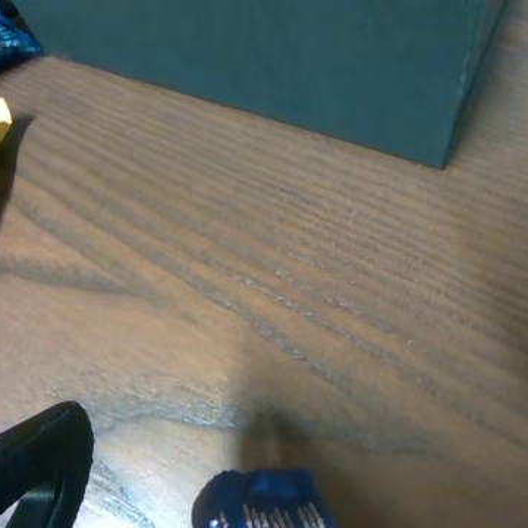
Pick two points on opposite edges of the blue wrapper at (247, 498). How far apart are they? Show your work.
Real size ≈ 3.1 cm
Edges: (197, 498), (320, 498)
Size in pixels = 320 - 197 = 123 px
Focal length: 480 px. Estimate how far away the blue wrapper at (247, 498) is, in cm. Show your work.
Depth = focal length · real size / size in pixels = 480 · 3.1 / 123 = 12.1 cm
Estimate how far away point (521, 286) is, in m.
0.163
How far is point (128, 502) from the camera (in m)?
0.138
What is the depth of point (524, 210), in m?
0.177
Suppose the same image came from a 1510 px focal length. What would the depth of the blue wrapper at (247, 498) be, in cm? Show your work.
Depth = focal length · real size / size in pixels = 1510 · 3.1 / 123 = 38.1 cm
